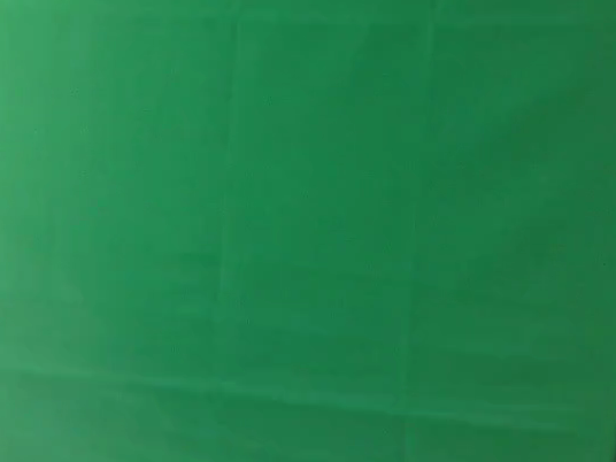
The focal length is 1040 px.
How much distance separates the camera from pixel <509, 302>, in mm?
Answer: 678 mm
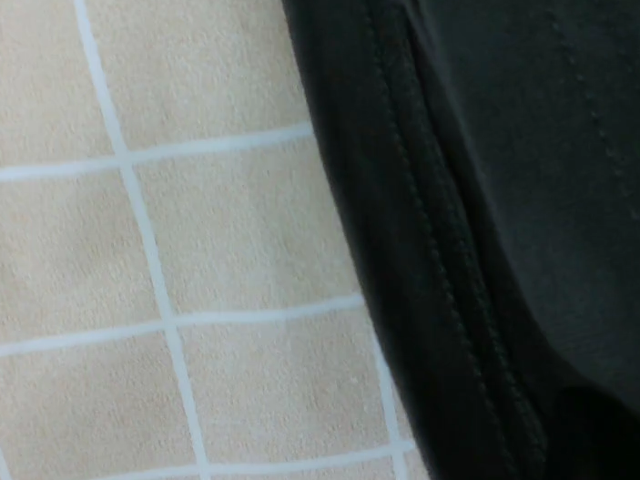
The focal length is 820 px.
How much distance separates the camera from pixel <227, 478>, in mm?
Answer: 198 mm
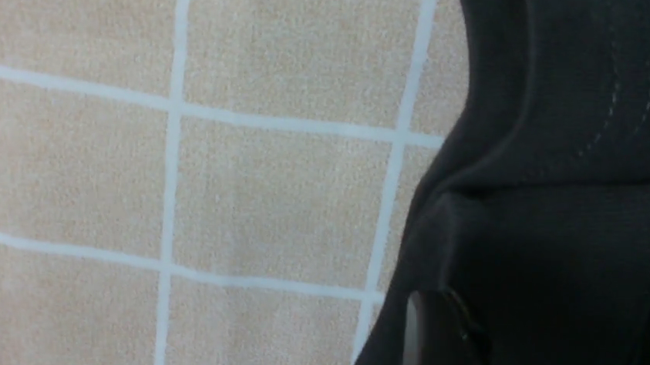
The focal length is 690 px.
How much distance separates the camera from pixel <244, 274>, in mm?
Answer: 159 mm
